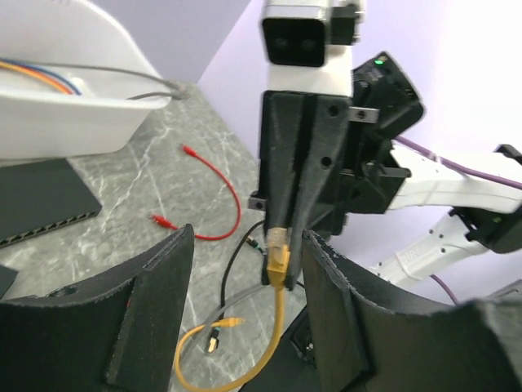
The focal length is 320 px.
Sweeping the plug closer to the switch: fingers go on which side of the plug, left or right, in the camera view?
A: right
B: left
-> A
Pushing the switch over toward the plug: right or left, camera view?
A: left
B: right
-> B
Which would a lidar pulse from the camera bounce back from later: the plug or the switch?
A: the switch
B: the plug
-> A
